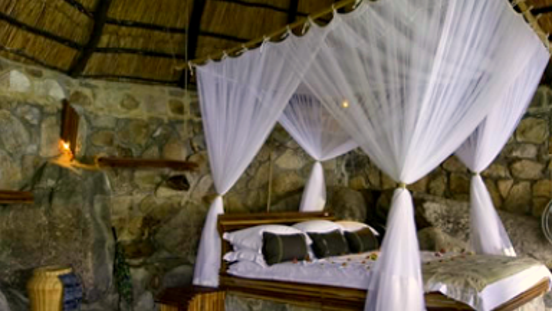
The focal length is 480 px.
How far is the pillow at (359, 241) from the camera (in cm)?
519.5
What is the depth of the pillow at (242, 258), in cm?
448.0
